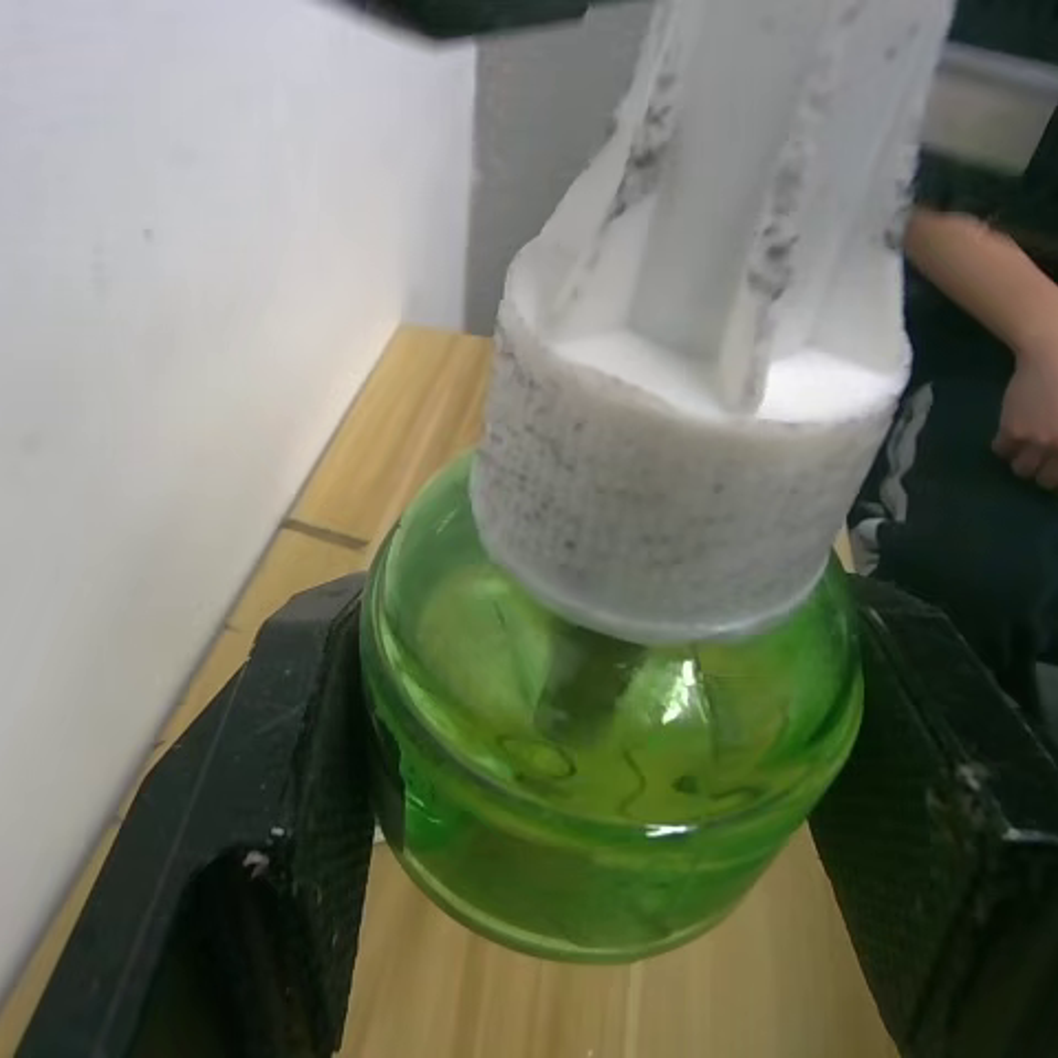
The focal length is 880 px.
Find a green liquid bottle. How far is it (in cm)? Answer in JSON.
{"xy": [587, 792], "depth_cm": 6.2}
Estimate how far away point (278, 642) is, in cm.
7.4
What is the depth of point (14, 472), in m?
0.244
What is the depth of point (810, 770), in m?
0.066
